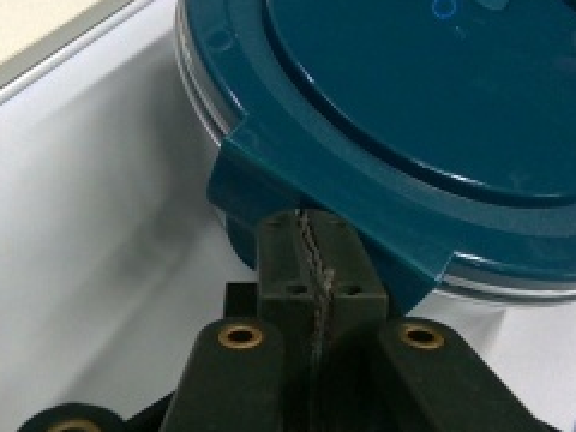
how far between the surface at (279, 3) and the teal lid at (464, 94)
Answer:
4.8 centimetres
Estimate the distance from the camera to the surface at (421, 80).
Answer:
12.1 centimetres
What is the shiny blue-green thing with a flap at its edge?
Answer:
It is the lid of a round container.
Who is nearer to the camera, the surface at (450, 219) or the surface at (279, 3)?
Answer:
The surface at (450, 219)
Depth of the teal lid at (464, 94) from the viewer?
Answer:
12.2 centimetres
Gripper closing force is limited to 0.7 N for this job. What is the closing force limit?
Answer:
The closing force limit is 0.7 N.
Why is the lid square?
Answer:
It isn't square; it's round.
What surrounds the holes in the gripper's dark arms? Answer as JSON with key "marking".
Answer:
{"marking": "brass-coloured rings"}
